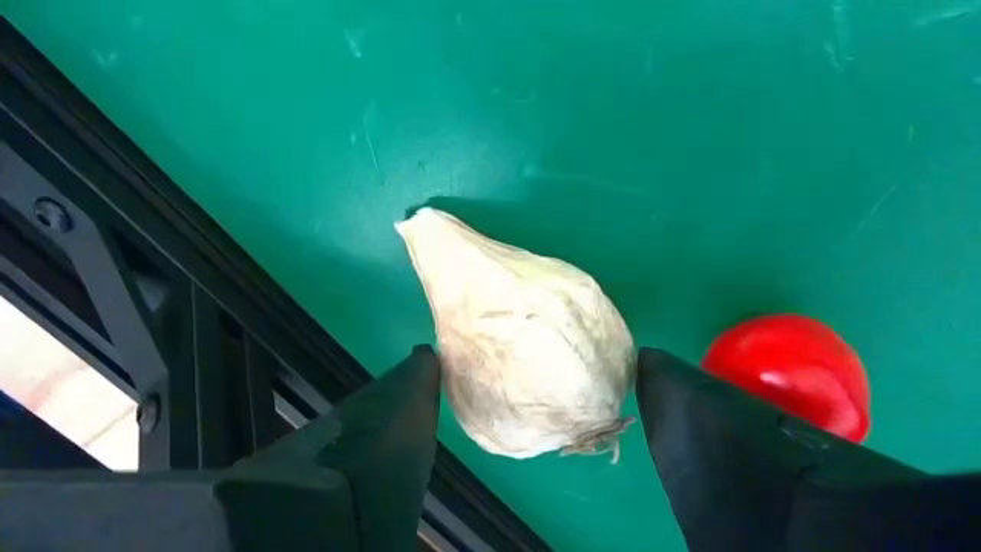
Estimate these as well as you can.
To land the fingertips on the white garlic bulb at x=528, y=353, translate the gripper 0.003 metres to the left, 0.007 metres up and 0.006 metres back.
